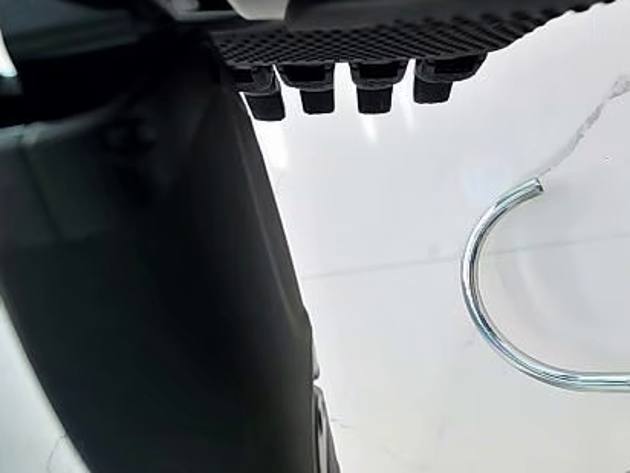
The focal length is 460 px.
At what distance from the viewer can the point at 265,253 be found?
2.62 inches

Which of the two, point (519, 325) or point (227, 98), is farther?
point (519, 325)

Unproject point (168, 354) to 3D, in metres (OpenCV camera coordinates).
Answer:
(-0.017, 0.014, 0.058)

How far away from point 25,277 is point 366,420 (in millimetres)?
708

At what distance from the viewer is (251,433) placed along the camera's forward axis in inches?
2.64

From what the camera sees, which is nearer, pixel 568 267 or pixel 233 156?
pixel 233 156

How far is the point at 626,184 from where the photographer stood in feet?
1.51

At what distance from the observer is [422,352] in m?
0.63

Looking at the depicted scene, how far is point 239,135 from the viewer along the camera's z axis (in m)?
0.06

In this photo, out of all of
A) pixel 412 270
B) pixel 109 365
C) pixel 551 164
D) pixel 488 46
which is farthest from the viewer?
pixel 412 270

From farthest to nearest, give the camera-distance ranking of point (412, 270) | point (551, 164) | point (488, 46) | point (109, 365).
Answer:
point (412, 270) > point (551, 164) > point (488, 46) > point (109, 365)

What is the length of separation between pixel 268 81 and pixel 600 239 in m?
0.50

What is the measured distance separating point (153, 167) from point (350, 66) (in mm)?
71

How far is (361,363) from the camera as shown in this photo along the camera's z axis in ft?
2.23

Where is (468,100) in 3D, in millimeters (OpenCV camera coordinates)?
(176, -156, 511)

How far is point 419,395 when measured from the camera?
64.6cm

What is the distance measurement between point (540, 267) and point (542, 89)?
20.0 centimetres

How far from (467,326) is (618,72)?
1.094 feet

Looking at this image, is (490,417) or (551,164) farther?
(490,417)

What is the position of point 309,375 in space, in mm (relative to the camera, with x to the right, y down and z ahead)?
(-1, 24, 82)

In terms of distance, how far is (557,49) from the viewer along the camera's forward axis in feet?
1.49

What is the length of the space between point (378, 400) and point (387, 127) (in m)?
0.39

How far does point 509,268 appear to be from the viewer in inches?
21.31
